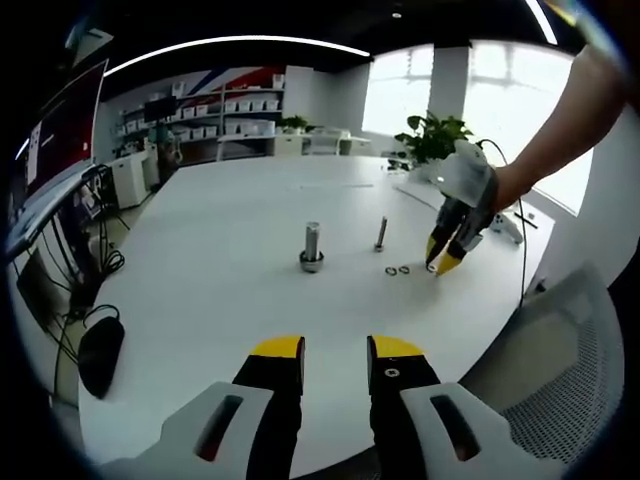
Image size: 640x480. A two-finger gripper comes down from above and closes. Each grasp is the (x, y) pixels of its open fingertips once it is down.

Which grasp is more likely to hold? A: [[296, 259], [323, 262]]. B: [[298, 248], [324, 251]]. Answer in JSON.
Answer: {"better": "B", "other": "misses"}

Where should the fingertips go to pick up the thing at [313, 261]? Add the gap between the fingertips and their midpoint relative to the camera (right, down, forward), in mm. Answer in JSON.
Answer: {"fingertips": [[290, 247], [334, 245]], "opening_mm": 61, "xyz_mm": [-28, 5, 288]}

